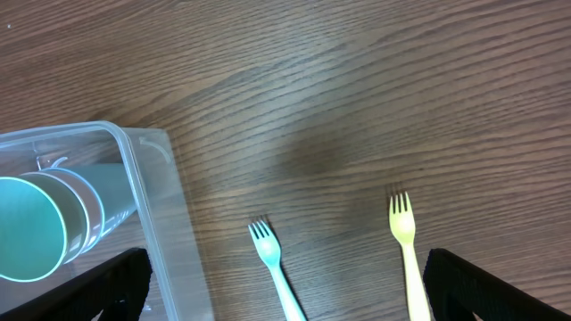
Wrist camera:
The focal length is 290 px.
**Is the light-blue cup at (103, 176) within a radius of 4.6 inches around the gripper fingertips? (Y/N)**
N

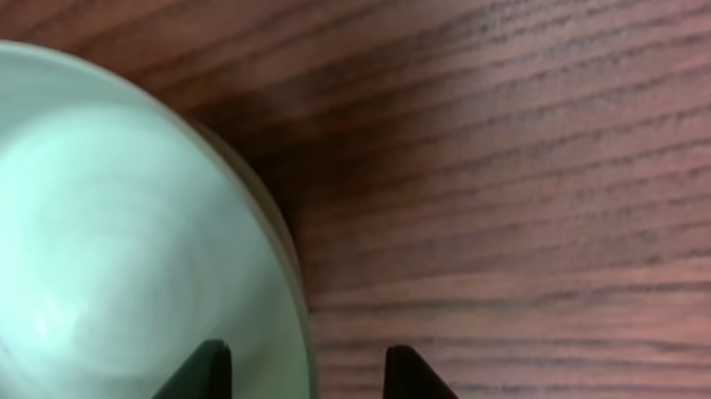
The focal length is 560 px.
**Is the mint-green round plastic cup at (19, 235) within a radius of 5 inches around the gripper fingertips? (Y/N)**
Y

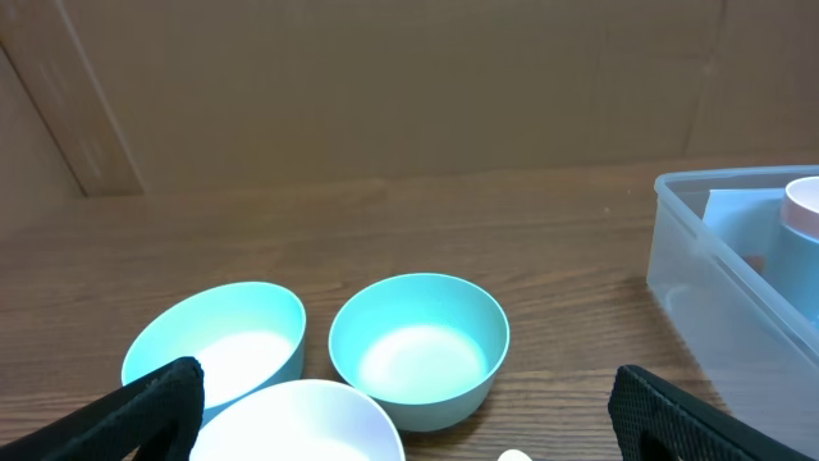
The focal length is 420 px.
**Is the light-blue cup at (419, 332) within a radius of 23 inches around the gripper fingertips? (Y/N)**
Y

